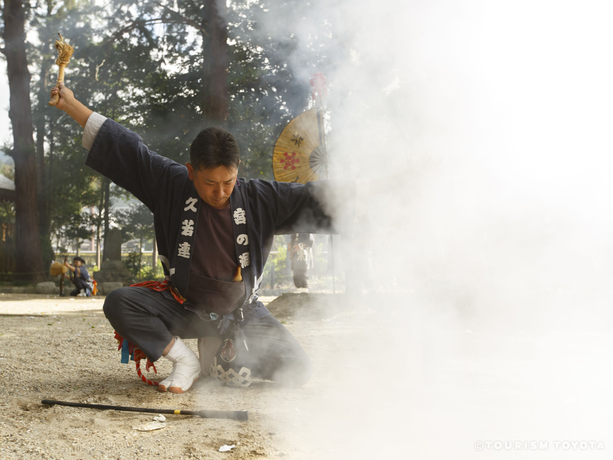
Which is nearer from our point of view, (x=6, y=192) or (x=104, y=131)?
(x=104, y=131)

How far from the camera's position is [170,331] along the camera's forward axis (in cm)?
237

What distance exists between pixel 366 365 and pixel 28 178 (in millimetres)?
10237

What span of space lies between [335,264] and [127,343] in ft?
21.5

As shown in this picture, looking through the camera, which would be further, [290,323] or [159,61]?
[159,61]

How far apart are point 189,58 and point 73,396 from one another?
25.6ft

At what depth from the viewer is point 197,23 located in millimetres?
7367

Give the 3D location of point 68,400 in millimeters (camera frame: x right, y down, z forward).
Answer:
(-1034, 743, 2059)

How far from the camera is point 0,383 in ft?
7.66

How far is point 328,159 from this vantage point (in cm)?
568

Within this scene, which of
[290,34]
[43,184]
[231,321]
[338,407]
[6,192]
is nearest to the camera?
[338,407]

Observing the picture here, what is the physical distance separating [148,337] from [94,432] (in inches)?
22.7

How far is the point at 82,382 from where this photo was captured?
2.40 meters

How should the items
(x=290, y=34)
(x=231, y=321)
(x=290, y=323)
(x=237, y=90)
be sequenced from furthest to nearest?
1. (x=237, y=90)
2. (x=290, y=34)
3. (x=290, y=323)
4. (x=231, y=321)

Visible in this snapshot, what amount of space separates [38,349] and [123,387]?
1.33 meters

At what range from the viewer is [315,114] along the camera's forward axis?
5625mm

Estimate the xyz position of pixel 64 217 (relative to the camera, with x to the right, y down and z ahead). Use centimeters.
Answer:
(-692, -36, 1355)

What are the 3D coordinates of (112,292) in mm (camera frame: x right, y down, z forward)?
(-939, 300, 2287)

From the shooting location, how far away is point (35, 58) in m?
14.7

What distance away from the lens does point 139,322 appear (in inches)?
87.0

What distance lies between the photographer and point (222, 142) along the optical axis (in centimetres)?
213

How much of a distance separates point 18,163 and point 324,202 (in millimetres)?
10464

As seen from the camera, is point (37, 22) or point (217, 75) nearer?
point (217, 75)
